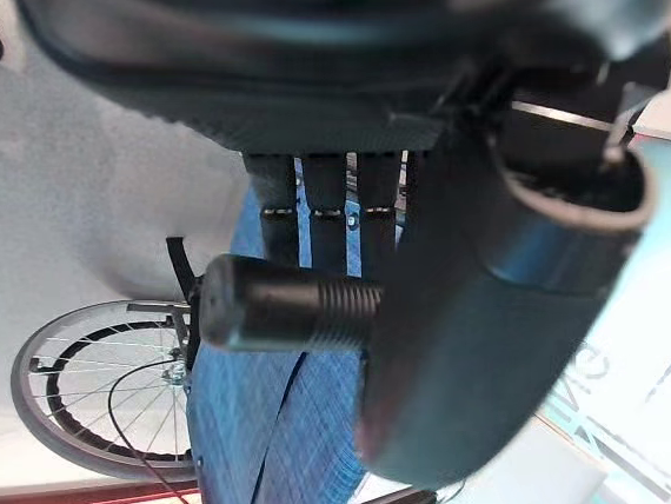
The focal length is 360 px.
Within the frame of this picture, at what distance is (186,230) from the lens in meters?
0.817

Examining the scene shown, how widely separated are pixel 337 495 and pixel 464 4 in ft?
0.868

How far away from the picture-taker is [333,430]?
0.238m

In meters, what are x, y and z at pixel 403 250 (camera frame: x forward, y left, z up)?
(0.061, -0.012, 0.000)

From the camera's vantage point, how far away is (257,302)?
104 millimetres

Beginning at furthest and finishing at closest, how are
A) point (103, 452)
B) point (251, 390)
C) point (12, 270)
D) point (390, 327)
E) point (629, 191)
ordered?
point (12, 270) > point (103, 452) > point (251, 390) > point (390, 327) > point (629, 191)

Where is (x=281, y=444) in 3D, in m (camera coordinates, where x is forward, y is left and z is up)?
(0.295, 0.045, -0.162)

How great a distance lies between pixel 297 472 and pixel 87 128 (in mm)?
679

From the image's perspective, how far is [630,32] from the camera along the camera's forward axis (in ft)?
0.134

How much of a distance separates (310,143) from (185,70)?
0.109 feet

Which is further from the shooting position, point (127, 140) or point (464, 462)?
point (127, 140)

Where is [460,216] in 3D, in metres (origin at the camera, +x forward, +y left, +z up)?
(0.048, -0.017, 0.005)

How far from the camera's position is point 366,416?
6.8 cm

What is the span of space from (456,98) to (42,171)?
0.804 meters

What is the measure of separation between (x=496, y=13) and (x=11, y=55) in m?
0.781

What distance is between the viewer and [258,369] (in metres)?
0.353

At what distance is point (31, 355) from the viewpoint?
670 millimetres

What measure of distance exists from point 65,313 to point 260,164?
0.832 m

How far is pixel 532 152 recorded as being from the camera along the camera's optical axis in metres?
0.045

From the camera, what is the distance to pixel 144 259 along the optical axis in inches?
31.29

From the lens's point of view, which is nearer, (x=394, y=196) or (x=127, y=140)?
(x=394, y=196)

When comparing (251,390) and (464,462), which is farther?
(251,390)

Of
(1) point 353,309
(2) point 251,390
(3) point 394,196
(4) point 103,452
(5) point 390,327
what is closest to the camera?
(5) point 390,327
